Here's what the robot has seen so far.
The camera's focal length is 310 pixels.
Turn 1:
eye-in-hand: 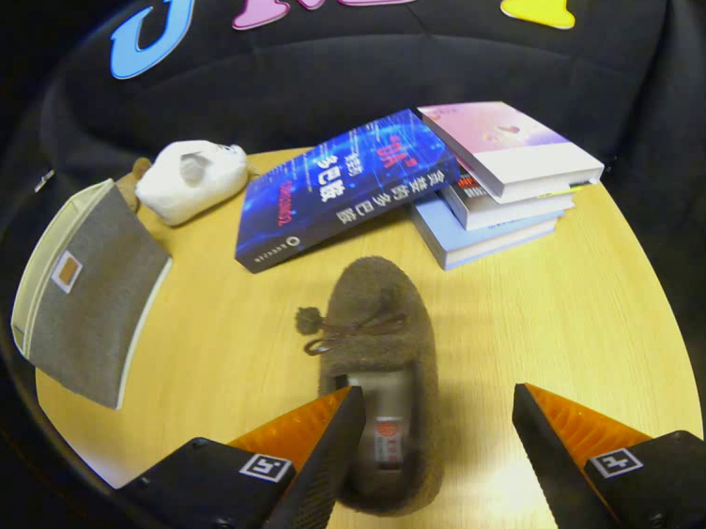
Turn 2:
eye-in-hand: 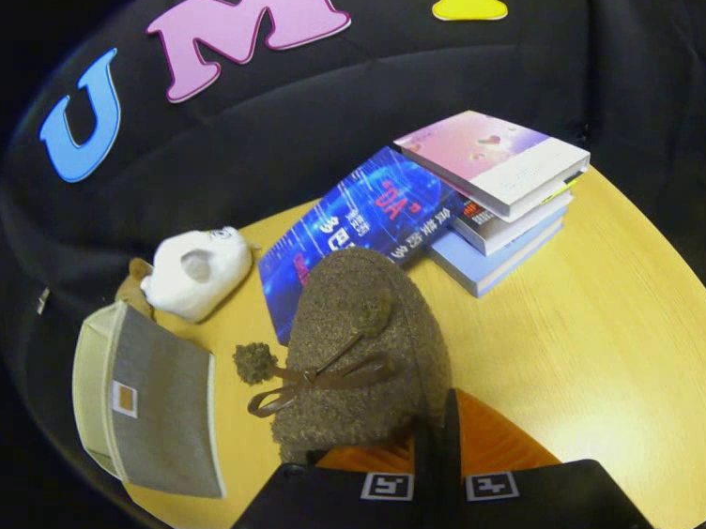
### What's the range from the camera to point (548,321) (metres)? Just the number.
0.26

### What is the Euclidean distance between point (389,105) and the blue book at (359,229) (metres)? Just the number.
0.35

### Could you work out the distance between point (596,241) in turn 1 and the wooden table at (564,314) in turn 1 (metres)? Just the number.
0.14

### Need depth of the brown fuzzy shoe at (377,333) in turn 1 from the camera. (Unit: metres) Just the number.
0.21

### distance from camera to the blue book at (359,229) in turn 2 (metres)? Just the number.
0.35

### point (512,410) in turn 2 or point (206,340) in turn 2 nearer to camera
point (512,410) in turn 2

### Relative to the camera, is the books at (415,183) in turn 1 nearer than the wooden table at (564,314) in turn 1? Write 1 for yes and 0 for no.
0

